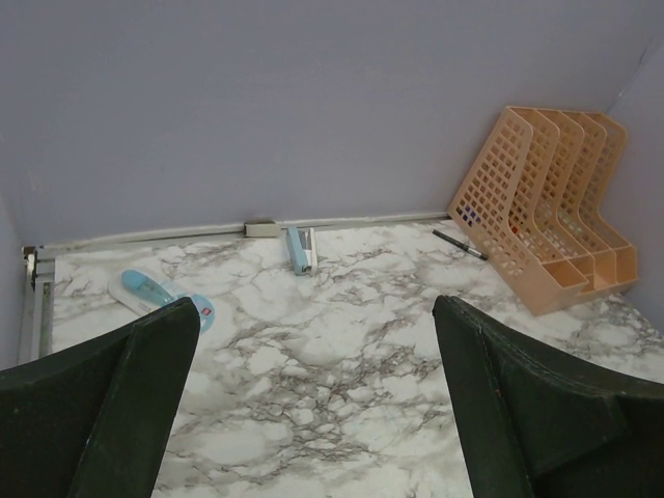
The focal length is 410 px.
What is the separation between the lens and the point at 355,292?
725 mm

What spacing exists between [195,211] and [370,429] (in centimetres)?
45.7

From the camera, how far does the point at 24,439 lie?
6.6 cm

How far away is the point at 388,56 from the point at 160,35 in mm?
331

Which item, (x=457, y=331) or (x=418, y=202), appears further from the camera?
(x=418, y=202)

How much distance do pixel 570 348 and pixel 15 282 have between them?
0.925 meters

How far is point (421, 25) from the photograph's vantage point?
617 mm

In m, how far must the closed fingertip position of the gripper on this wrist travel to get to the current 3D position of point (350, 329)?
0.526

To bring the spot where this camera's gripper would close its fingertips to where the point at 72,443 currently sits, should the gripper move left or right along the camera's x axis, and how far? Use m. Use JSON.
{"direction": "left", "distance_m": 0.043}

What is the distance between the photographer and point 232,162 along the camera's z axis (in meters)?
0.666

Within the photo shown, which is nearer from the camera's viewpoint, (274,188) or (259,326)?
(259,326)

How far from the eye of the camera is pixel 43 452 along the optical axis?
0.070m

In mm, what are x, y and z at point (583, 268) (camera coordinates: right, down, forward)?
(517, 28, 841)

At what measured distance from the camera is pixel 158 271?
25.49 inches

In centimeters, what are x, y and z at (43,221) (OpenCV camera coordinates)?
(-44.6, -5.0, 61.3)

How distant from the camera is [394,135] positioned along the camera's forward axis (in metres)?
0.756

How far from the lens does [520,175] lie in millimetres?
791

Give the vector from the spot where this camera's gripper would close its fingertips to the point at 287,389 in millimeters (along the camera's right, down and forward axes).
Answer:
(-59, 169, 415)

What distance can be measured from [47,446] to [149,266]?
63.0 cm

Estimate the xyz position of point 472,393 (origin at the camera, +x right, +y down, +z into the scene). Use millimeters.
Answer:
(37, 38, 111)

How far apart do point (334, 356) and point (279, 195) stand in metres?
0.315

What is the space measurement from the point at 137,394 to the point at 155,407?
12mm

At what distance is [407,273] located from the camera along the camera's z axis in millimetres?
793

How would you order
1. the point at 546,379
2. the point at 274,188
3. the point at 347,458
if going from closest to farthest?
the point at 546,379 → the point at 347,458 → the point at 274,188

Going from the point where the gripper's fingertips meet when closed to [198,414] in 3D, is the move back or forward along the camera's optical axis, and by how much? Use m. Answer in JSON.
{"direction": "forward", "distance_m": 0.362}

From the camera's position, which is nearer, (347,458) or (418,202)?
(347,458)

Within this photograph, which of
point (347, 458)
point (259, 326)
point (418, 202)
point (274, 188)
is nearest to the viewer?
point (347, 458)
